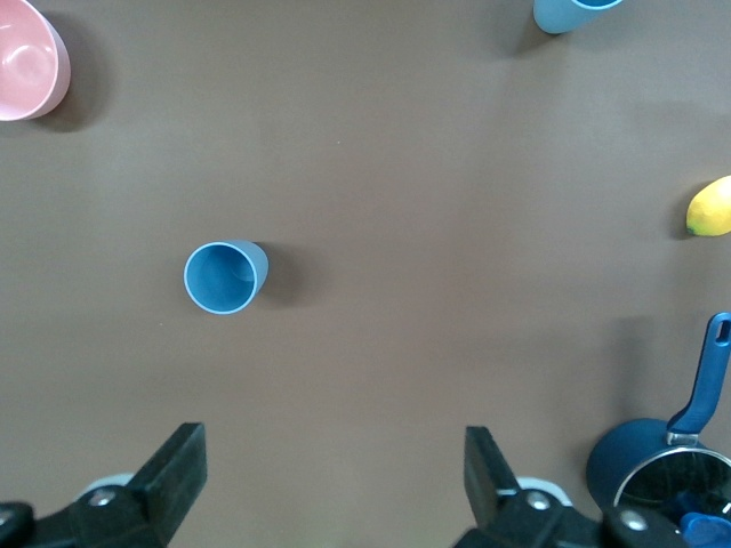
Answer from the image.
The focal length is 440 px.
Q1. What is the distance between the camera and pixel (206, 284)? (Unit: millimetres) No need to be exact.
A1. 511 mm

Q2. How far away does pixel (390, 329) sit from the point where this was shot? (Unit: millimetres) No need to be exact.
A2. 588 mm

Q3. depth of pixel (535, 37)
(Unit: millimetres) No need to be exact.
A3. 518 mm

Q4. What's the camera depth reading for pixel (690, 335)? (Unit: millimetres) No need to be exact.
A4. 584 mm

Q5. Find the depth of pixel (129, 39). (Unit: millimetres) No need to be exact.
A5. 526 mm

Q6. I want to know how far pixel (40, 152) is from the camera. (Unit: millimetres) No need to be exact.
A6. 552 mm

